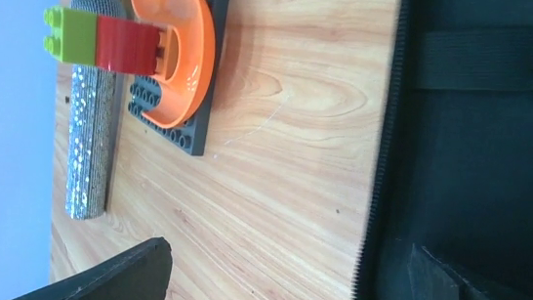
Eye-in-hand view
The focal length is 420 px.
Can you see if the black case at 523,184 is left of the fingertips? Write 1 for yes and 0 for no.
0
how much to nudge the hand left or right for the glittery grey cylinder at 95,83
0.196 meters to the left
how much further forward from the jaw tips to the glittery grey cylinder at 95,83
0.257 meters
how far in front of the tool tip is the black case at 523,184, along the approach
0.008 meters
